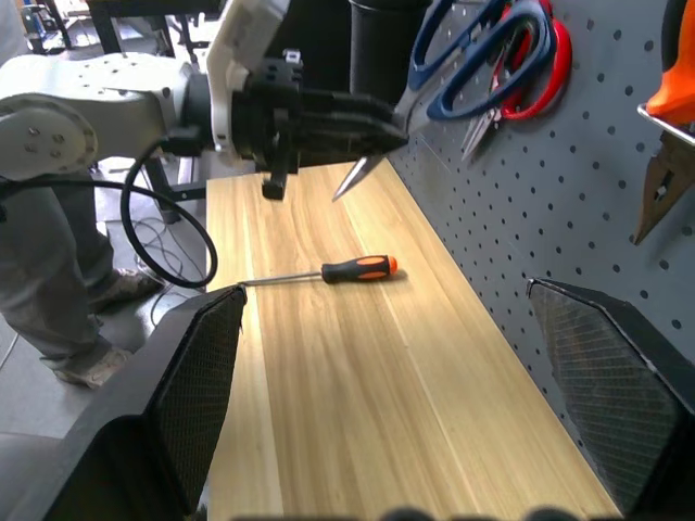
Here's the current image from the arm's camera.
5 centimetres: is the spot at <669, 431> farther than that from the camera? Yes.
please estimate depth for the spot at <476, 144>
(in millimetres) 411 millimetres.
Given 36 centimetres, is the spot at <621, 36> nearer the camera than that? Yes.
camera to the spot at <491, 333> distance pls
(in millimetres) 427 millimetres.
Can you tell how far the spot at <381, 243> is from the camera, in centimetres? 53.4 centimetres.
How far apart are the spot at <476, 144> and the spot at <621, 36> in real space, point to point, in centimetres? 17.3 centimetres.
